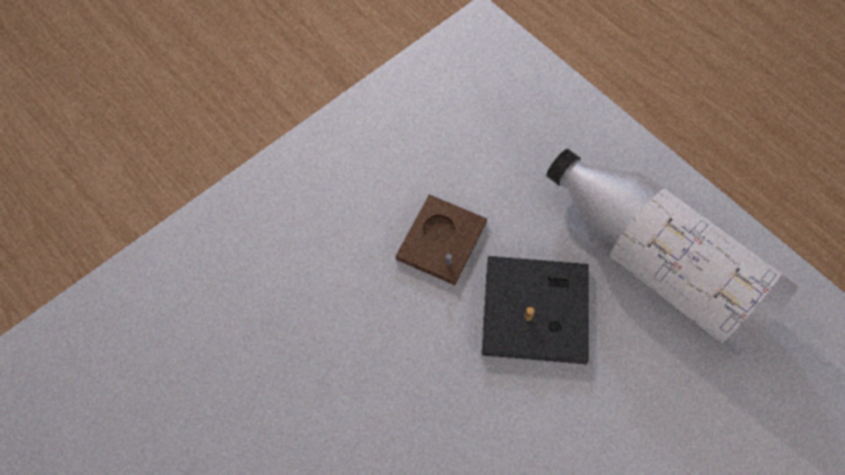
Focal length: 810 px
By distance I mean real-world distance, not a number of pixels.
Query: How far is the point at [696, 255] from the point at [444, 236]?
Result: about 20.4 cm
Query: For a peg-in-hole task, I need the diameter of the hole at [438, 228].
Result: about 2.8 cm
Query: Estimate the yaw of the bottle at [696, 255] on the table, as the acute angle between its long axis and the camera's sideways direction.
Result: about 43°
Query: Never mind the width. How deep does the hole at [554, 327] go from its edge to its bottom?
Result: about 0.4 cm
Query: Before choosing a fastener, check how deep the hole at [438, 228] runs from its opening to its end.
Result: about 0.5 cm
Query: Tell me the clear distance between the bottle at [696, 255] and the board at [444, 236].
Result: about 6.1 cm
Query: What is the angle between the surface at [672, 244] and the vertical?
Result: about 65°
